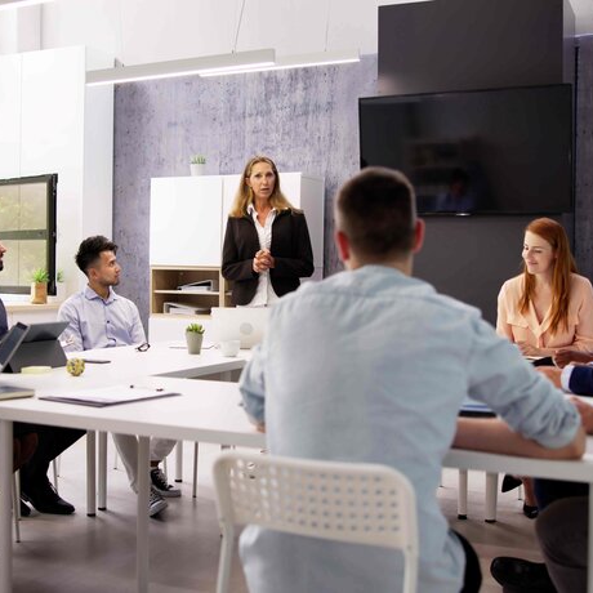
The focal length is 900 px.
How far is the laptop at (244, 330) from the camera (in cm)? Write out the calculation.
Edge pixels: (210, 327), (266, 327)
Real size ~ 26.0 cm
Apparent size = 266 - 210 = 56 px
Depth = focal length * real size / apparent size = 900 * 26.0 / 56 = 417.9 cm
